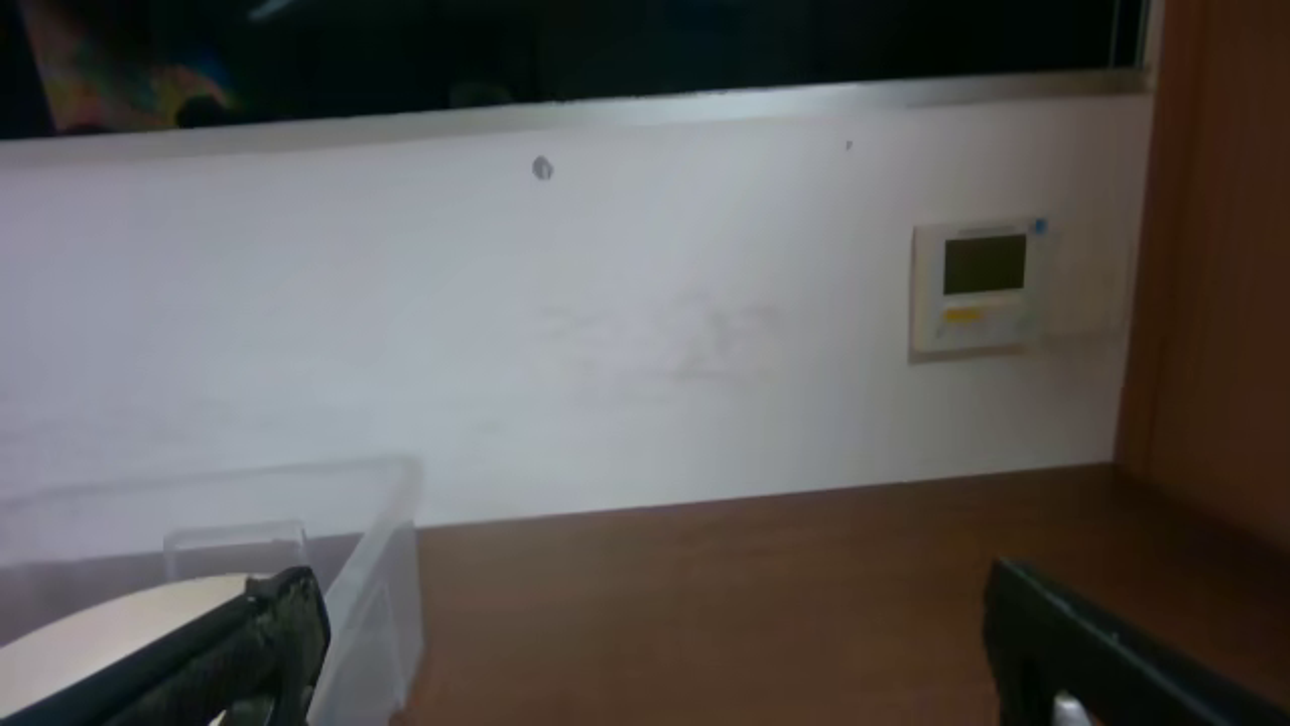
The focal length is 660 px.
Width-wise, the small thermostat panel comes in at 12.4 cm.
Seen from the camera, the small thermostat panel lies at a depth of 61.5 cm.
